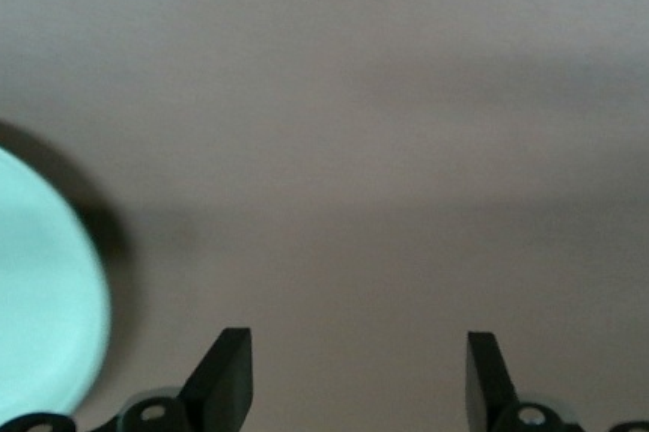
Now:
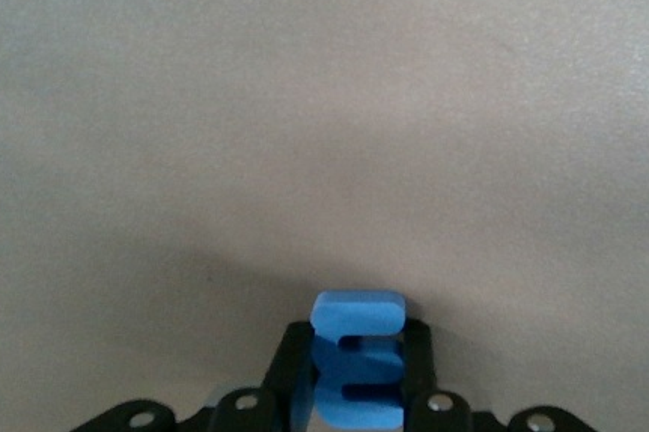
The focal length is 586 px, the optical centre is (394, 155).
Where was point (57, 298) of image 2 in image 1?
[578, 250]
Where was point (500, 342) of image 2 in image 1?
out of view
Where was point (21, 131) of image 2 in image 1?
[555, 186]
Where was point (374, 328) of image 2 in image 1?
out of view
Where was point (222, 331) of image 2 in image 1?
[644, 240]
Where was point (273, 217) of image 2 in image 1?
out of view
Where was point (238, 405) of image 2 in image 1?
on the gripper
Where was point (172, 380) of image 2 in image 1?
[627, 268]
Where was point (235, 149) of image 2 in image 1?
[639, 165]
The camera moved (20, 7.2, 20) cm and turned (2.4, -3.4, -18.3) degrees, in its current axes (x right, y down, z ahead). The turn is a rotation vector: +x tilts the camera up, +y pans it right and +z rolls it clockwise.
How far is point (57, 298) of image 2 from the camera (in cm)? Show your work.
Same point in image 1: (578, 250)
Lens distortion: small
Corrected for the turn = (578, 250) rotated by (-2.4, 3.4, 18.3) degrees = (574, 337)
Parallax in x = 574 - 57 = 517 px
Pixels from centre = 574 - 394 = 180 px
Depth = (focal length * move right - pixels from centre * move ahead) / parallax = (586 * 20 - 180 * 20) / 517 = (11720 - 3600) / 517 = 8120 / 517 = 15.7 cm
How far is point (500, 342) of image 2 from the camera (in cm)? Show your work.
Same point in image 1: out of view, so can't triangulate
Estimated depth: about 15.7 cm
